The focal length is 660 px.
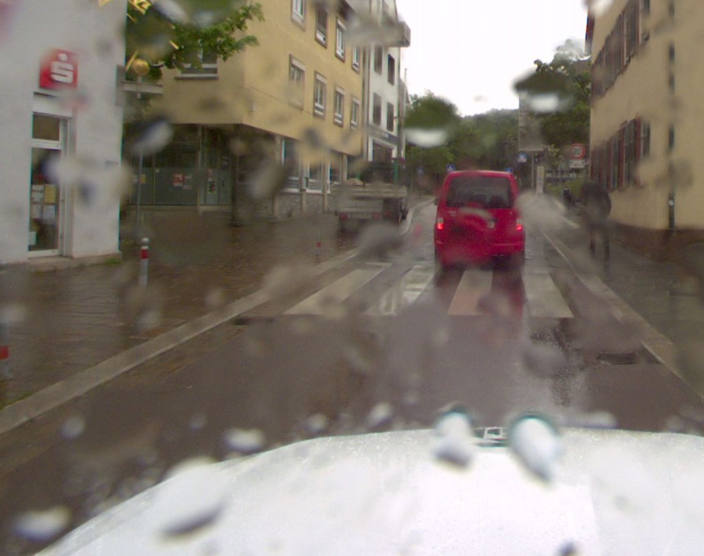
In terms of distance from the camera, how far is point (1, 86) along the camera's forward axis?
35.5ft

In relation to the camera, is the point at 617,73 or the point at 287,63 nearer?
the point at 617,73

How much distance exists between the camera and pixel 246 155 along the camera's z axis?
84.4 feet

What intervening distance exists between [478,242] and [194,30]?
27.1ft

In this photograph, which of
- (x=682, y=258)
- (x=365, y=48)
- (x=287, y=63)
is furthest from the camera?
(x=365, y=48)

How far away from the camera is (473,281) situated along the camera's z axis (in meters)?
10.4

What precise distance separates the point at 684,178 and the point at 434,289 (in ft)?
19.7

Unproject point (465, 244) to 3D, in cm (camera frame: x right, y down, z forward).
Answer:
(207, -58, 1151)

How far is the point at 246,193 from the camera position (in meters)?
25.9

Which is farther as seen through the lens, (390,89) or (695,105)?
(390,89)

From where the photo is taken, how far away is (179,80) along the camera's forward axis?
74.4ft

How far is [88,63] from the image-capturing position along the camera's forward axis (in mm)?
12088

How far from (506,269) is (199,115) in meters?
14.2

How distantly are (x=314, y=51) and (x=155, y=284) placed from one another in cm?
2305

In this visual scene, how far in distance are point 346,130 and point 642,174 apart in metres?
22.1

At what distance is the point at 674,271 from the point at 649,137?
2.80 meters

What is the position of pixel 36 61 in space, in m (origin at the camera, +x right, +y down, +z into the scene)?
(-4.81, -3.44, 11.22)

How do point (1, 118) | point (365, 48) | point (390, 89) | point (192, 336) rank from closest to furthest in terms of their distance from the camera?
point (192, 336) < point (1, 118) < point (365, 48) < point (390, 89)

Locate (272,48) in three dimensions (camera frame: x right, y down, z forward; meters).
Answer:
(-2.77, -8.29, 24.22)

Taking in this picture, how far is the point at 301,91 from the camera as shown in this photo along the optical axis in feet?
90.3

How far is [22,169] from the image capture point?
11.3 metres

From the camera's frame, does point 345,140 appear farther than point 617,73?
Yes

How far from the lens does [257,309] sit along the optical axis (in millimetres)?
8511
